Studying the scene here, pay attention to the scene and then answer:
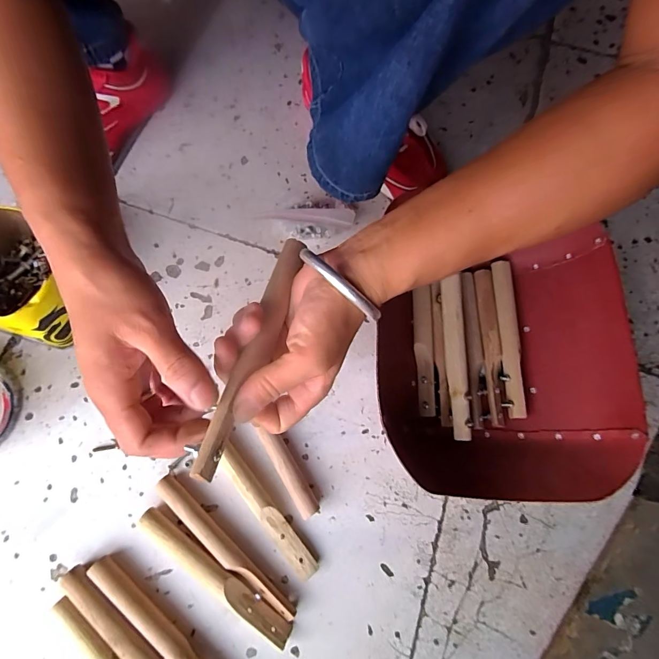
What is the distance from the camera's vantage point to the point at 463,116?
56.6cm

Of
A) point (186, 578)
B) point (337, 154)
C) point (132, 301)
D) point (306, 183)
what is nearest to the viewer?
point (132, 301)

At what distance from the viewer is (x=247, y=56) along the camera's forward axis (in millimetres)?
579

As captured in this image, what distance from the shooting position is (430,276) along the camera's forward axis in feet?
0.776

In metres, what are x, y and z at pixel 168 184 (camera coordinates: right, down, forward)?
(-0.205, -0.185, 0.495)

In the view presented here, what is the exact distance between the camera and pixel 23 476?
1.280 ft

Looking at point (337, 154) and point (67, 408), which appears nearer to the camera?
point (337, 154)

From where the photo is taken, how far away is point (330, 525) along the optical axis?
0.390m

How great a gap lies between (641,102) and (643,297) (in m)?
0.390

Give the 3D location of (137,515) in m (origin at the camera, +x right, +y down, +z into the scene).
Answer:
(-0.191, 0.185, 0.385)

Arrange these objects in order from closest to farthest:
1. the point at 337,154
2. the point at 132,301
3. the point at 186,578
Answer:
the point at 132,301, the point at 337,154, the point at 186,578

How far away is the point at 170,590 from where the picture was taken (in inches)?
14.54

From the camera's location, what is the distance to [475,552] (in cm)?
39.2

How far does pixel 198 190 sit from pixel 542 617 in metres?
0.607

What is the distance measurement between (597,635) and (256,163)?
2.016 ft

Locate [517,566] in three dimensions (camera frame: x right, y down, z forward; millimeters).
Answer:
(189, 238, 389)

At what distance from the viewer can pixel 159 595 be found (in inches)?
14.38

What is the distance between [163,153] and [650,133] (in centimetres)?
50.7

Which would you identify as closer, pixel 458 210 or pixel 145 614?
pixel 458 210

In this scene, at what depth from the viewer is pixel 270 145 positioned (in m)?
0.527

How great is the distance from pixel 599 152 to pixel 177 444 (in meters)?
0.285

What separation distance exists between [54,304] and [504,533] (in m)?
0.501

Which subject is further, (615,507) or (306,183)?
(306,183)
